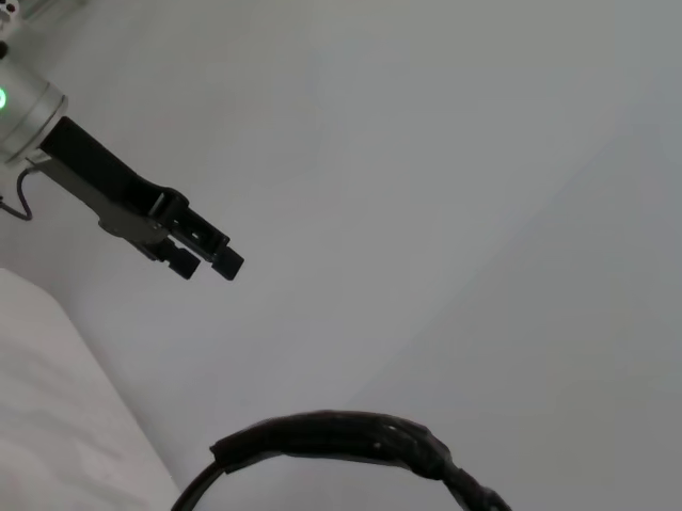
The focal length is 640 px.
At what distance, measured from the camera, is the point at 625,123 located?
49.9 centimetres

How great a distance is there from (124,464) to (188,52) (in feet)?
1.776

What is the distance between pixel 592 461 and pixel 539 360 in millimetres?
76

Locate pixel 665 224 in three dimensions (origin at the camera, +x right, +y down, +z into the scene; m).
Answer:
(0.227, -0.022, 0.454)

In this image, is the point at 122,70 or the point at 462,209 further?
the point at 122,70

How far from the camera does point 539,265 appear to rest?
491 millimetres

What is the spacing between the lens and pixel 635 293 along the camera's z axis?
0.446m

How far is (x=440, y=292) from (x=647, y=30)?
0.879ft

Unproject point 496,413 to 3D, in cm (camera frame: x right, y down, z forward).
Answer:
(11.1, 11.3, 46.2)

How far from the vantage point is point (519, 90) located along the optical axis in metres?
0.564

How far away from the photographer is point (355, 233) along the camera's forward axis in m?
0.597

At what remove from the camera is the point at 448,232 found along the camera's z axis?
0.545 m

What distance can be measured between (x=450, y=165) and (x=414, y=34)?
170mm

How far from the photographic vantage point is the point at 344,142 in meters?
0.650

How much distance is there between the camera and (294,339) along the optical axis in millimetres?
585

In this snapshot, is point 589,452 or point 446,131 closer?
point 589,452

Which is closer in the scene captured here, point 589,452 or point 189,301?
point 589,452

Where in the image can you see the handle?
[351,437]
